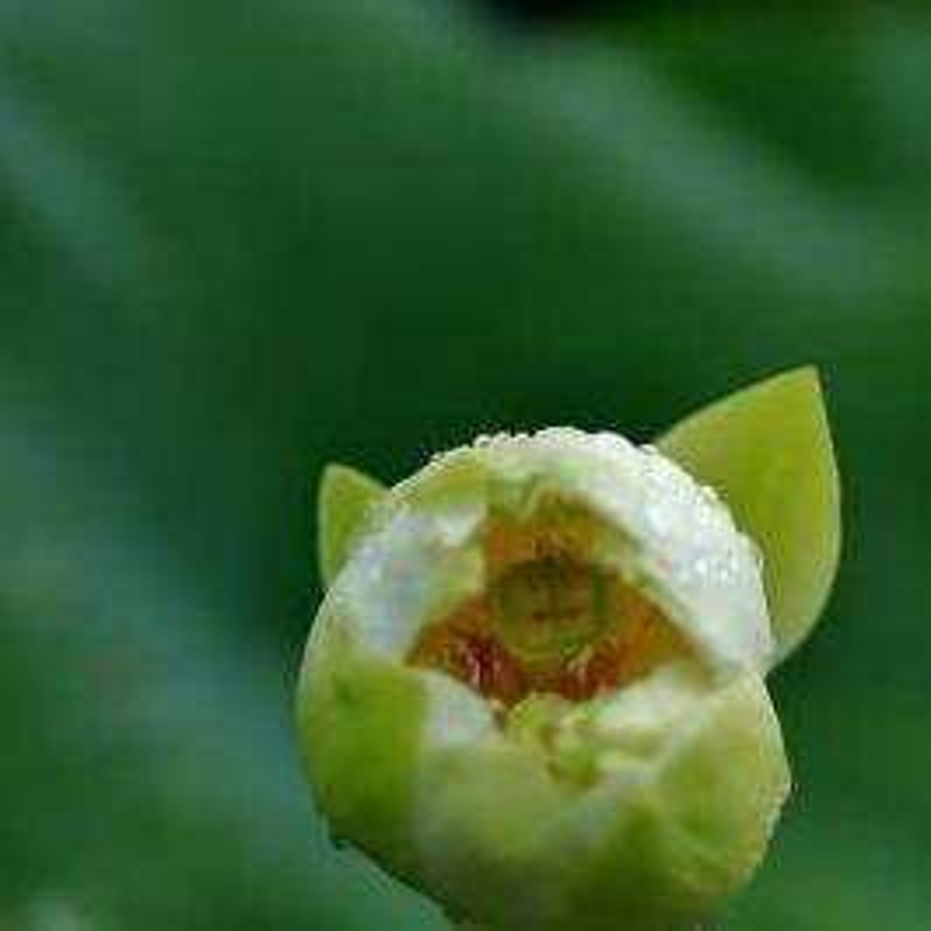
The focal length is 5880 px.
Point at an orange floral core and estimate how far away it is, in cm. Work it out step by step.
Position in the image: (547, 617)
Edge pixels: (418, 638), (663, 614)
Span in the image = sqrt((663 - 418)^2 + (638 - 614)^2) = 246 px
Real span: about 3.6 cm
Distance from the camera = focal length * real span / span in the image = 5880 * 3.6 / 246 = 86.0 cm
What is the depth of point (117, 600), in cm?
112.2
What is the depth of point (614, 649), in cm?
85.9
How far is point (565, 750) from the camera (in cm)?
83.0
